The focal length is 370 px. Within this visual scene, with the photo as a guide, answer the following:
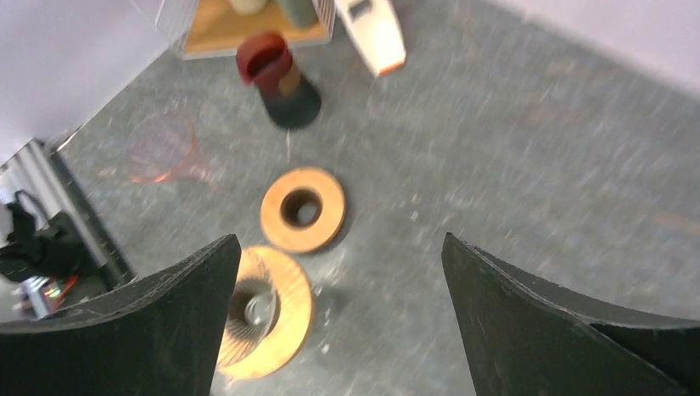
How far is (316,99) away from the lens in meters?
0.570

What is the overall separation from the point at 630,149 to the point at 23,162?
3.354 ft

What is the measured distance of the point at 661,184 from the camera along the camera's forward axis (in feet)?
1.427

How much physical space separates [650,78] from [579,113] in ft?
0.330

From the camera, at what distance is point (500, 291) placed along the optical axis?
0.315 feet

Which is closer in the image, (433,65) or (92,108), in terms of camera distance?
(433,65)

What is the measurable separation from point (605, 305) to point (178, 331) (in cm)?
10.2

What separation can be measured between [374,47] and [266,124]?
0.212 metres

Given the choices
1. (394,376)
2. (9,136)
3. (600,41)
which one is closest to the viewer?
(394,376)

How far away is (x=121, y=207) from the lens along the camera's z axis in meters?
0.609

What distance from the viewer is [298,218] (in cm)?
52.3

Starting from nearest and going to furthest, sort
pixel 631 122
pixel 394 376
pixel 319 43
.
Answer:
pixel 394 376 < pixel 631 122 < pixel 319 43

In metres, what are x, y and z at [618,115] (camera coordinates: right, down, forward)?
(0.347, -0.107, 0.475)

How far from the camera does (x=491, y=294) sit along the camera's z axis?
4.02 inches

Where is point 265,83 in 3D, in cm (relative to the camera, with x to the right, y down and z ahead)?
(-11.2, -15.2, 48.2)

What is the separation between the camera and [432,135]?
1.720ft

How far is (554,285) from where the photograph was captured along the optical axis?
0.094m

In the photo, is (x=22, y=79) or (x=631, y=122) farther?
(x=22, y=79)

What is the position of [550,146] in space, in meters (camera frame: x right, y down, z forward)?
(0.262, -0.068, 0.481)

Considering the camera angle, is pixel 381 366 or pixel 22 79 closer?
pixel 381 366

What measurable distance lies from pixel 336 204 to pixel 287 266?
16.0 cm

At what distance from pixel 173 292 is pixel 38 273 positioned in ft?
1.945

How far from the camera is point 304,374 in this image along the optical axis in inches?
17.71
